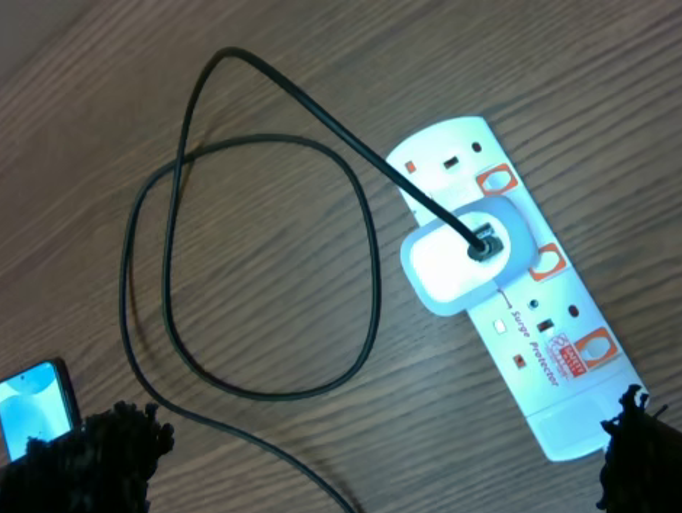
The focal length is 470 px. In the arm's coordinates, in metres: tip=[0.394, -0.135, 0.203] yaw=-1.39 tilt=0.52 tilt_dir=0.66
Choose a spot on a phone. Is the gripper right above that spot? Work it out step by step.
Phone: at (34, 397)
Where the gripper would land: (471, 324)
Error right in the image ≈ -0.356 m
Error up in the image ≈ -0.073 m
Image right, in the arm's axes = (cos(yaw), sin(yaw)) = (cos(-1.39), sin(-1.39)) = (0.180, -0.984)
Image up, in the arm's axes = (-sin(yaw), cos(yaw)) = (0.984, 0.180)
Move = error right · image right + error up · image up = -0.356 · (0.180, -0.984) + (-0.073) · (0.984, 0.180) = (-0.136, 0.337) m
Target = tip + move = (0.394, -0.135) + (-0.136, 0.337) = (0.258, 0.202) m
Length of the move = √((-0.136)² + 0.337²) = 0.363 m
Lined up (within 0.02 m)? 0.363 ≥ 0.02, so no
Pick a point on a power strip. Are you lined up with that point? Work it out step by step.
Power strip: at (566, 368)
Where the gripper would land: (471, 324)
Error right in the image ≈ 0.054 m
Error up in the image ≈ -0.020 m
Image right, in the arm's axes = (cos(yaw), sin(yaw)) = (cos(-1.39), sin(-1.39)) = (0.180, -0.984)
Image up, in the arm's axes = (-sin(yaw), cos(yaw)) = (0.984, 0.180)
Move = error right · image right + error up · image up = 0.054 · (0.180, -0.984) + (-0.020) · (0.984, 0.180) = (-0.010, -0.057) m
Target = tip + move = (0.394, -0.135) + (-0.010, -0.057) = (0.384, -0.192) m
Length of the move = √((-0.010)² + (-0.057)²) = 0.058 m
Lined up (within 0.02 m)? 0.058 ≥ 0.02, so no
